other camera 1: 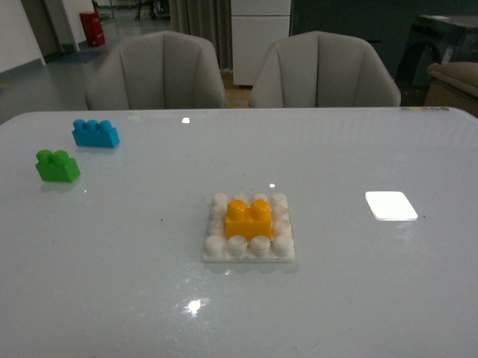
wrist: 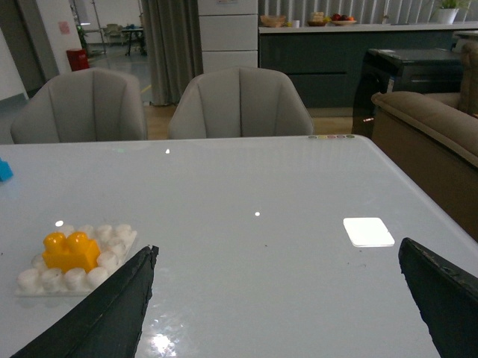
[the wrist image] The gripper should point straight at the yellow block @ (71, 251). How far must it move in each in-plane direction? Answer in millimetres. 231 millimeters to the left and 206 millimeters down
